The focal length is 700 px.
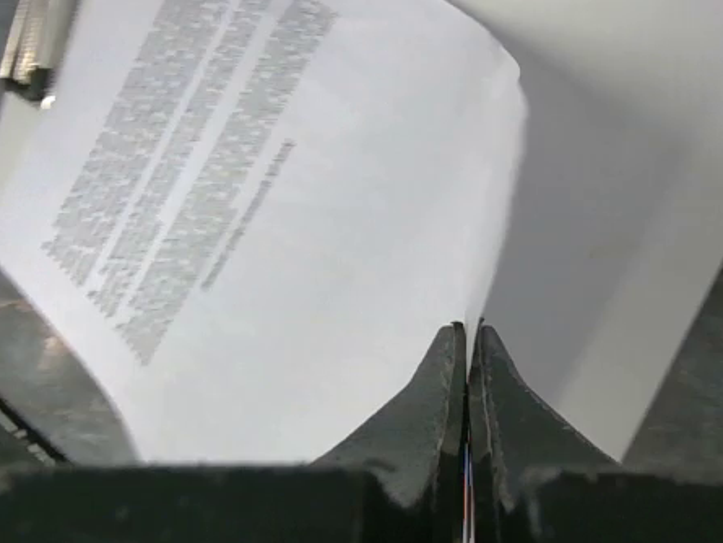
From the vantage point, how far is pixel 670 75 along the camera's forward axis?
7.49 inches

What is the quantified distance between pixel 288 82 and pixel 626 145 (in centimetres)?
12.6

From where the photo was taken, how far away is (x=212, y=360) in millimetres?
291

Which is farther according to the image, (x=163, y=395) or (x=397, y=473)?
(x=163, y=395)

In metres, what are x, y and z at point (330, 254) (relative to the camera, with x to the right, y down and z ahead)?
(-0.010, -0.006, 0.257)

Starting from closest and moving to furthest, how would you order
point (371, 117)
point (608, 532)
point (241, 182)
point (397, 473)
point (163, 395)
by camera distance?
point (608, 532)
point (397, 473)
point (371, 117)
point (241, 182)
point (163, 395)

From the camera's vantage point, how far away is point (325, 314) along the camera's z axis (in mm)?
260

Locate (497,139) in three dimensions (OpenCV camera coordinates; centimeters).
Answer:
(4.4, -4.2, 22.0)

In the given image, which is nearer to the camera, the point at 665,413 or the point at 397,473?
the point at 397,473

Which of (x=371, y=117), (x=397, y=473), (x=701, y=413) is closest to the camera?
(x=397, y=473)

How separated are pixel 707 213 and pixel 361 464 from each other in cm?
15.2

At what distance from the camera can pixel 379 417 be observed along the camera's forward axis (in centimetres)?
9.6

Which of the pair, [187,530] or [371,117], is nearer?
[187,530]

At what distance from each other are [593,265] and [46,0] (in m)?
0.27

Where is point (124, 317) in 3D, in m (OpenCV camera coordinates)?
(-0.098, 0.019, 0.316)

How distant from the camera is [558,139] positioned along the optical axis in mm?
209

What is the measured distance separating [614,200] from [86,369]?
243mm

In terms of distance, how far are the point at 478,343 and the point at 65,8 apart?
0.28 metres

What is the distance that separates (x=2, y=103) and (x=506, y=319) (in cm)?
26.3

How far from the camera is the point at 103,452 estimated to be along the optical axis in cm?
33.0

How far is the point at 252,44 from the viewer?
26.9 cm

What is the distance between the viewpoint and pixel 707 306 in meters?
0.19

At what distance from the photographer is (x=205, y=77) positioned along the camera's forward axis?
28.3 cm
